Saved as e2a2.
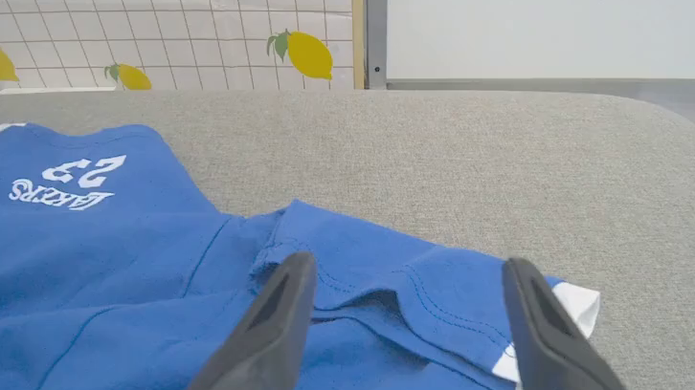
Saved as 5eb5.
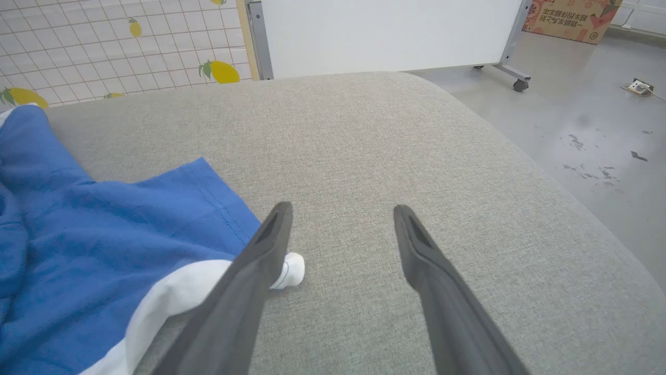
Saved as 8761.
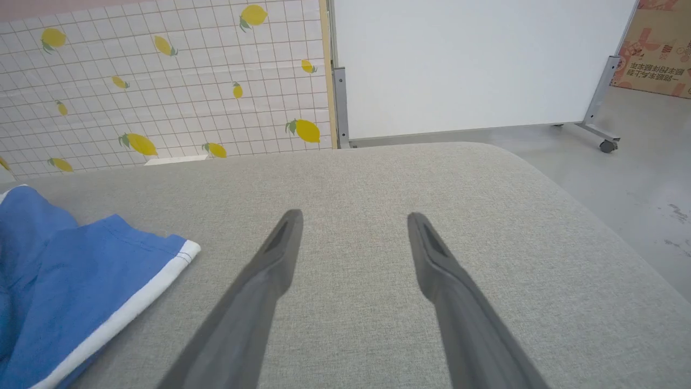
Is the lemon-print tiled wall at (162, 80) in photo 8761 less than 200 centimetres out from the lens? yes
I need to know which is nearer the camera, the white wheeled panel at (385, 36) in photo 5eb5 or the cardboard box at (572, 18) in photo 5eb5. the white wheeled panel
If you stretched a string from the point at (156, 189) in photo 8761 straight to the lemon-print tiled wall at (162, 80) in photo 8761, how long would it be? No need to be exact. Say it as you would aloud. sixty-three centimetres
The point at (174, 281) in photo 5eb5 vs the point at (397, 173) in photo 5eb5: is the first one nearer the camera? yes
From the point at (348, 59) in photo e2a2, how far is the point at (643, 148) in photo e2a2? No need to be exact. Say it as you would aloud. sixty-four centimetres
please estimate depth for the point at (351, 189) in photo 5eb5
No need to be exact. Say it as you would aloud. twenty-two centimetres
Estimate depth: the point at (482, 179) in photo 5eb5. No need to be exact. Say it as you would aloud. twenty-four centimetres
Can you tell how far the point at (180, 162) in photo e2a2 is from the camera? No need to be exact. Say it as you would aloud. thirty-three centimetres
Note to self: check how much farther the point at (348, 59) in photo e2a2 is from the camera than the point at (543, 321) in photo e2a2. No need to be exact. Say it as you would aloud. eighty-three centimetres
